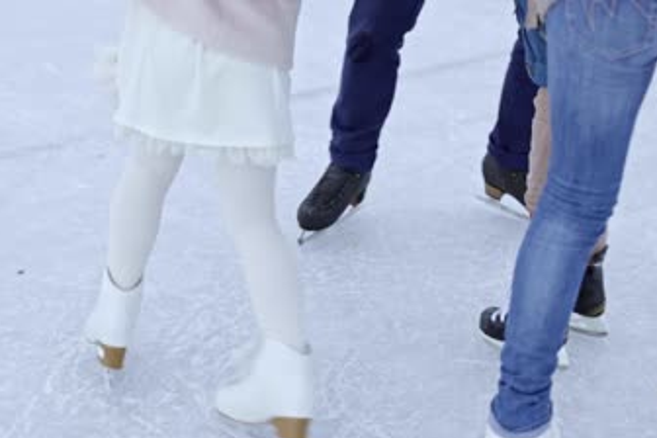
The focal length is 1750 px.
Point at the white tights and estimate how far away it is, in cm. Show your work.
Location: (239, 225)
Edge pixels: (120, 182), (300, 290)
Apparent size = √((300 - 120)² + (290 - 182)²) = 210 px
Physical size ≈ 38.6 cm
Depth = focal length · physical size / apparent size = 1750 · 38.6 / 210 = 321.7 cm
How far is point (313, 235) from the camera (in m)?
4.116
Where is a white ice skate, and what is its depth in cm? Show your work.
Location: (274, 392)
Edge pixels: (233, 419), (311, 362)
Apparent size = √((311 - 233)² + (419 - 362)²) = 97 px
Physical size ≈ 18.1 cm
Depth = focal length · physical size / apparent size = 1750 · 18.1 / 97 = 326.5 cm
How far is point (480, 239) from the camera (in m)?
4.154
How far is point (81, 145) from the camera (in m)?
4.585
